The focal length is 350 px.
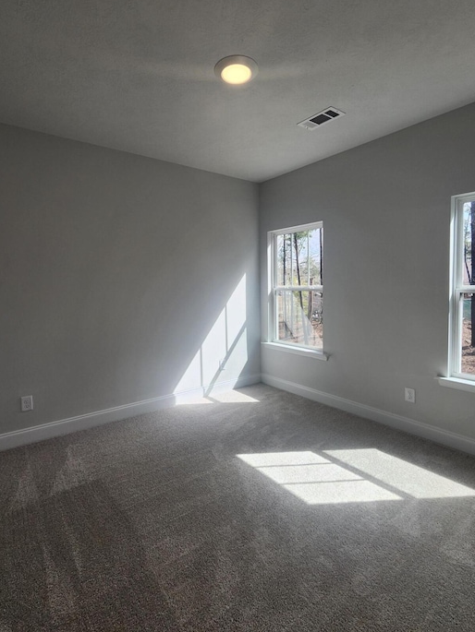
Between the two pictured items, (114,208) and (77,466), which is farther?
(114,208)

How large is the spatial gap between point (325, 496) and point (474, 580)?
793mm

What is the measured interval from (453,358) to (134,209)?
3.16 m

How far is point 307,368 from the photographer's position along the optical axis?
4045mm

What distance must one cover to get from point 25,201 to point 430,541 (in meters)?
3.58

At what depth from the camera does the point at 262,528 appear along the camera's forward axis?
1944 millimetres

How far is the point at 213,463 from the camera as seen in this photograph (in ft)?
8.62

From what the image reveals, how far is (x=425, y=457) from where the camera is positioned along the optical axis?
8.91 ft

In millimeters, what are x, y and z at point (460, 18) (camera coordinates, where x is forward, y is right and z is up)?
(1704, 1121, 1502)

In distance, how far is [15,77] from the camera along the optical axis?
2.08 metres

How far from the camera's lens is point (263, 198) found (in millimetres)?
4393

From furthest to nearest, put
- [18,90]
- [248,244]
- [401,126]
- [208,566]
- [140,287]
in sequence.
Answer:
[248,244] → [140,287] → [401,126] → [18,90] → [208,566]

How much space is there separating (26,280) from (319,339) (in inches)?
117

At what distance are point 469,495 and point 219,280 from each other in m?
2.94

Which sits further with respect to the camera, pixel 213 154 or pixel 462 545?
pixel 213 154

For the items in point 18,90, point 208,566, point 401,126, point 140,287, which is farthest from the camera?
point 140,287

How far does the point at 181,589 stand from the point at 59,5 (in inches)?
107

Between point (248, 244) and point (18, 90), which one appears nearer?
point (18, 90)

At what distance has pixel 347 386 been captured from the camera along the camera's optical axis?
364cm

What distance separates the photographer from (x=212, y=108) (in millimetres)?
2508

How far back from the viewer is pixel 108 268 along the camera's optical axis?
3.28 metres

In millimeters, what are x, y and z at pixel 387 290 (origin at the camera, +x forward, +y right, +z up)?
(3229, 1380, 250)

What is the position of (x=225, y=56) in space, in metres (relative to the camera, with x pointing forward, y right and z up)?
(1.94, -0.07, 1.51)
